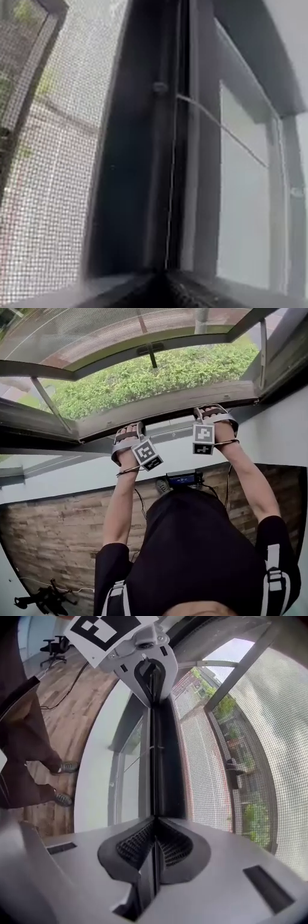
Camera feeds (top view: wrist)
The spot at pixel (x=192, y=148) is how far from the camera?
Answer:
13.5 centimetres
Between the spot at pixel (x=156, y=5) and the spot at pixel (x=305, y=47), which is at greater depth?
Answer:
the spot at pixel (x=305, y=47)
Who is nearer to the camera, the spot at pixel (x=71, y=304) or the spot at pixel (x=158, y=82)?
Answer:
the spot at pixel (x=71, y=304)
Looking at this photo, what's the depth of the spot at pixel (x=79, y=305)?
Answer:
6.7 centimetres
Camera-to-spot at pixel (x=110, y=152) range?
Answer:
11.8 centimetres
